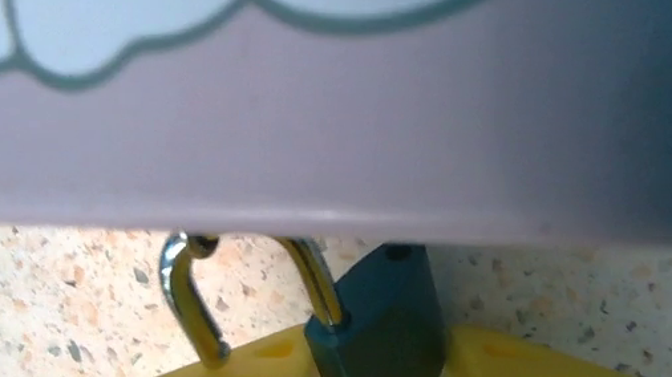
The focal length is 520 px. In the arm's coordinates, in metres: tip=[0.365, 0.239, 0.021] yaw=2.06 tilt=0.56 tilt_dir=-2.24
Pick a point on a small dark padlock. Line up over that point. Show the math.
Small dark padlock: at (379, 360)
Spot straight below the gripper: (386, 349)
Offset right in the image ≈ 0.002 m
Offset up in the image ≈ 0.002 m
Image right, in the arm's axes = (cos(yaw), sin(yaw)) = (cos(2.06), sin(2.06)) = (-0.470, 0.883)
Image up, in the arm's axes = (-sin(yaw), cos(yaw)) = (-0.883, -0.470)
Move = offset right × image right + offset up × image up = 0.002 × (-0.470, 0.883) + 0.002 × (-0.883, -0.470) = (-0.003, 0.001) m
Goal = tip + move = (0.365, 0.239) + (-0.003, 0.001) = (0.362, 0.240) m
Distance to move = √((-0.003)² + 0.001²) = 0.003 m
Lined up already (within 0.02 m)? 0.003 < 0.02, so yes
